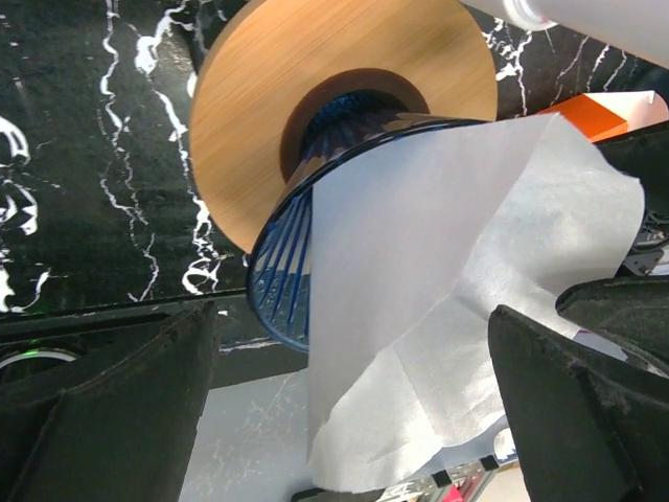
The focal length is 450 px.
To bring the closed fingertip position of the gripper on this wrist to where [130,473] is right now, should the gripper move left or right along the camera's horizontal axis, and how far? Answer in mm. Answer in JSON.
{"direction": "left", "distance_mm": 47}

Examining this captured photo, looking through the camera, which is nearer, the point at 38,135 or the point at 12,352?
the point at 38,135

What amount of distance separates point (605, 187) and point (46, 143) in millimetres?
287

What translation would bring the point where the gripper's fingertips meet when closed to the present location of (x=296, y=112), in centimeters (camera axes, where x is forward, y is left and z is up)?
(0.4, 1.9, 6.6)

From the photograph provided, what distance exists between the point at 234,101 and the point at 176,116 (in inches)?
6.11

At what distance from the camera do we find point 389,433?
12.9cm

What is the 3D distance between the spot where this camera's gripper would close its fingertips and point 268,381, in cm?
35.5

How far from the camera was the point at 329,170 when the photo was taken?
131 mm

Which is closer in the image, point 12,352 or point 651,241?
point 12,352

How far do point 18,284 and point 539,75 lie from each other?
414mm

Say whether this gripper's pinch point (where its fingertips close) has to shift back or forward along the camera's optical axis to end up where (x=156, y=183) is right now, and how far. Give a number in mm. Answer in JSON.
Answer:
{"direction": "forward", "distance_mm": 156}

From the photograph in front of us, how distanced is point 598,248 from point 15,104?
290 mm

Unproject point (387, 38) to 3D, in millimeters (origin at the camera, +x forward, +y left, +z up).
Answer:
(148, -18, 70)

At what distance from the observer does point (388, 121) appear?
0.458ft

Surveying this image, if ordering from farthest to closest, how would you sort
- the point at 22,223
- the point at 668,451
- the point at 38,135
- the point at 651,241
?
the point at 651,241
the point at 22,223
the point at 38,135
the point at 668,451

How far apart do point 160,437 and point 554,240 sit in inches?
4.38

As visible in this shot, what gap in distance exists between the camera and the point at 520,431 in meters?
0.117

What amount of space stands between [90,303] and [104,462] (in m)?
0.298

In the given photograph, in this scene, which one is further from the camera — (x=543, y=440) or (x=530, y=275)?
(x=530, y=275)

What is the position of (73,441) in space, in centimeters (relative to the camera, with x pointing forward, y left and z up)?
(7.5, 4.2, -3.1)

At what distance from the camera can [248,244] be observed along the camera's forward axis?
0.604ft

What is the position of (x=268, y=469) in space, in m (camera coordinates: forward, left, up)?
(0.595, 0.086, -0.287)

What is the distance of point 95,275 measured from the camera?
33.3 cm

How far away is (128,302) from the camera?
0.358 meters

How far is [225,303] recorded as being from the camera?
393 mm

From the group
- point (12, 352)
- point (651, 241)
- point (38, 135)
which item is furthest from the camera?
point (651, 241)

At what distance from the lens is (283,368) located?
470 millimetres
